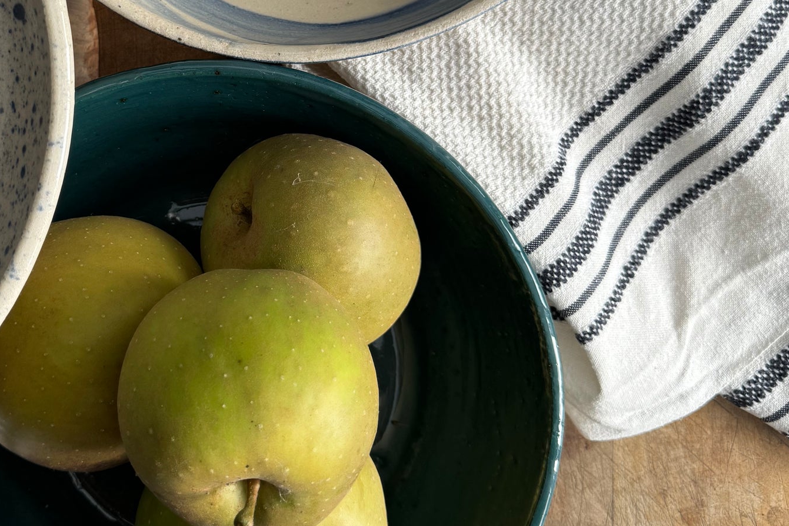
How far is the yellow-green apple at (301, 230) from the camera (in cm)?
44.4
